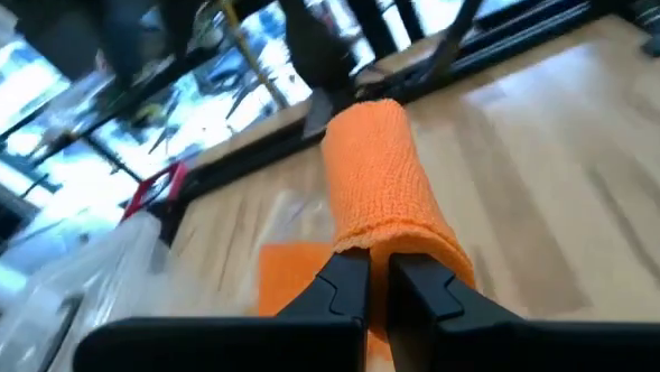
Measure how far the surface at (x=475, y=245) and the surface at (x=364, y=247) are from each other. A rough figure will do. My estimate is 277 mm.
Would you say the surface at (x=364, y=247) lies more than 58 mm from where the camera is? yes
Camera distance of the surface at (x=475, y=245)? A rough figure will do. Its depth is about 335 mm.
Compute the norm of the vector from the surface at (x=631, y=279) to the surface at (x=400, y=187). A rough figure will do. My estimate is 250 mm.
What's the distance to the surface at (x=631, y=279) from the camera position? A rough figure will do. Around 254 mm.
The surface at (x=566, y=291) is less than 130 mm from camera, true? no
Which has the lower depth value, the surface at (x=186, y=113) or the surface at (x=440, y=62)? The surface at (x=440, y=62) is closer to the camera.
